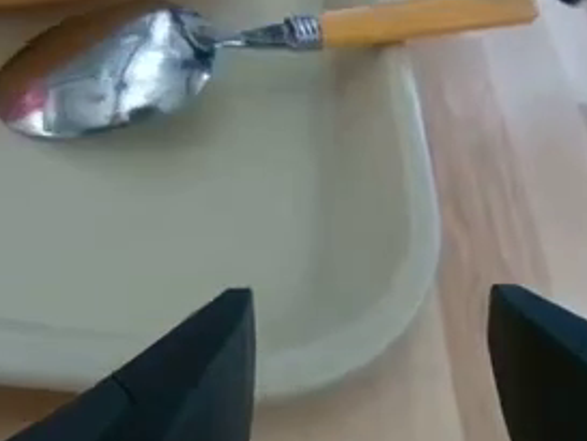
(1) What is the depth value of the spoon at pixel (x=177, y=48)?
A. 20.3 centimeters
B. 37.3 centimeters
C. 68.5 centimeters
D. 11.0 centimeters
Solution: A. 20.3 centimeters
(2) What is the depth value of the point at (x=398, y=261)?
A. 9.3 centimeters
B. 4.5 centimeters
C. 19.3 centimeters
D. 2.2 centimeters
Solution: C. 19.3 centimeters
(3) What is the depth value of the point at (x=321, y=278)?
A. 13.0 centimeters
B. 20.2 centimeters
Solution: B. 20.2 centimeters
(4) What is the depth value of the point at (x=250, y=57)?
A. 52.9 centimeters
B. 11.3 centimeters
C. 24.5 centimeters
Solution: C. 24.5 centimeters
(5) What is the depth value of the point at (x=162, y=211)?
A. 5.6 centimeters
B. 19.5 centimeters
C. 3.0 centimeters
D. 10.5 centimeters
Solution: B. 19.5 centimeters
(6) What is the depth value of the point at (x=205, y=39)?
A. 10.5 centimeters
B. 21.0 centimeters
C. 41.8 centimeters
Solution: B. 21.0 centimeters
